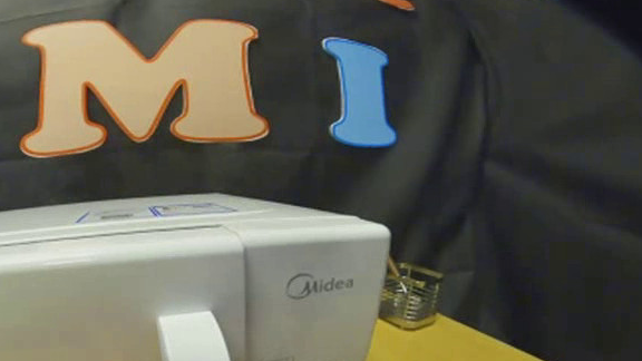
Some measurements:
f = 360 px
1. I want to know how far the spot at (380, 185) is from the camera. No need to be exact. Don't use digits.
Twenty-six inches.
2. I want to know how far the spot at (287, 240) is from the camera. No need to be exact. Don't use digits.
Six inches.
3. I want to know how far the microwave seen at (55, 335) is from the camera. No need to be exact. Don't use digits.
Four inches.
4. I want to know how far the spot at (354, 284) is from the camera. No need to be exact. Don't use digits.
Seven inches.
